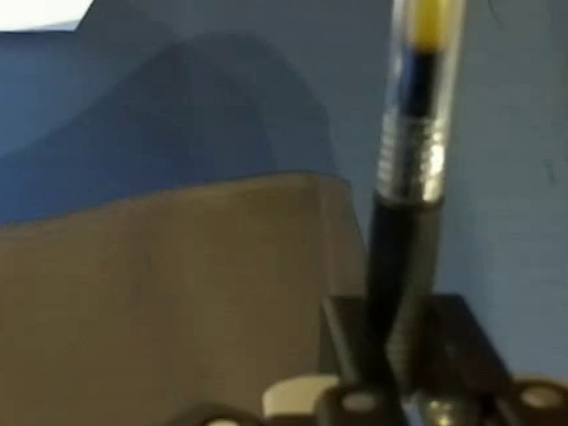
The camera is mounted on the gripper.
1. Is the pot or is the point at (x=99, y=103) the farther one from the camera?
I don't see a pot.
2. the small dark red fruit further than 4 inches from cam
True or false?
This image doesn't seem to have a small dark red fruit in it.
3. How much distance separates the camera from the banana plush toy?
I don't see the banana plush toy anywhere in the frame.
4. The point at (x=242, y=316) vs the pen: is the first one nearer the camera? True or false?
False.
